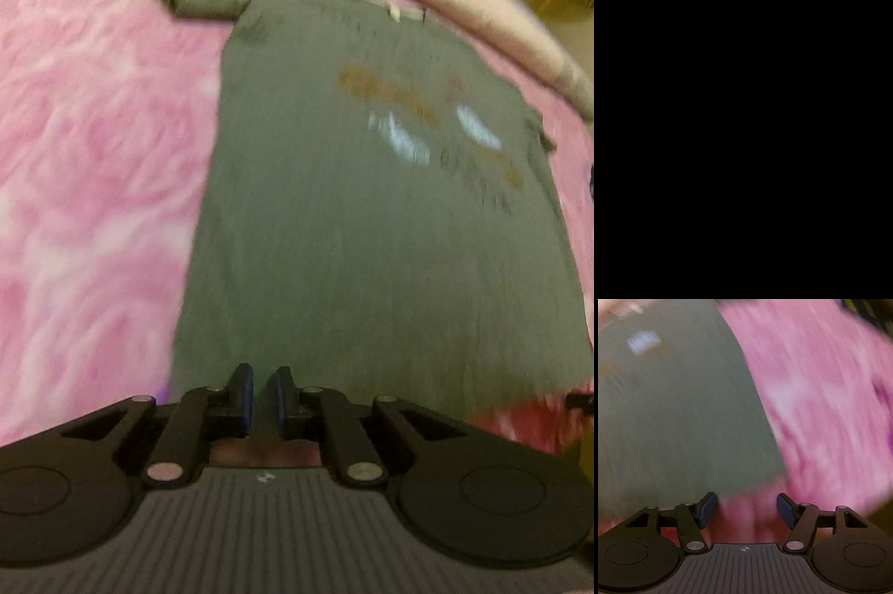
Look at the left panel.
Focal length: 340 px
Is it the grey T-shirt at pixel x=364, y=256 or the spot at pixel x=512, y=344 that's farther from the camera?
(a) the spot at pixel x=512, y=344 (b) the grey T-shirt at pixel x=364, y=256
(a) the spot at pixel x=512, y=344
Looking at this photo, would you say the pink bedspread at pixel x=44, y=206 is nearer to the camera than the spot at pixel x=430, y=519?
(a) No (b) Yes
(a) No
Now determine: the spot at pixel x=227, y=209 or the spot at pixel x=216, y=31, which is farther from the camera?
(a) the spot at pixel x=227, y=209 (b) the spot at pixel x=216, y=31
(b) the spot at pixel x=216, y=31
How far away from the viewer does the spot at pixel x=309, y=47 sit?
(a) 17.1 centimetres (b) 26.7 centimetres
(b) 26.7 centimetres
